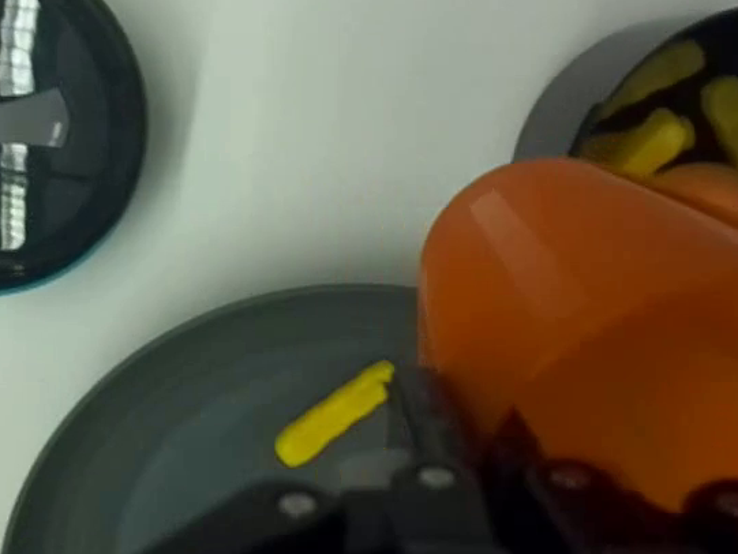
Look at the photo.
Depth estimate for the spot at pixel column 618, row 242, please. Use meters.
0.171m

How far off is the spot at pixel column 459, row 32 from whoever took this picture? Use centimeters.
35.4cm

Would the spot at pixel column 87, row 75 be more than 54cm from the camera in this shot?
no

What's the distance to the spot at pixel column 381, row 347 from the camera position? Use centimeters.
36.5cm

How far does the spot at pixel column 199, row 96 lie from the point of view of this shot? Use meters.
0.350m

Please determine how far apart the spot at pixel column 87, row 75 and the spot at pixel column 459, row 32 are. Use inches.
5.0in

